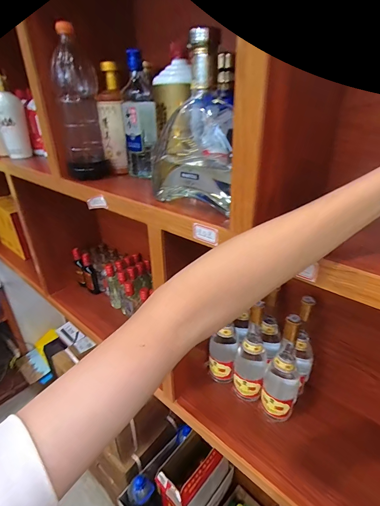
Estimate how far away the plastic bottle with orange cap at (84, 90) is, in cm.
60.4
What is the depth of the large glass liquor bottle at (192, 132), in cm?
41.6
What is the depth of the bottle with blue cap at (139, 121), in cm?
60.7
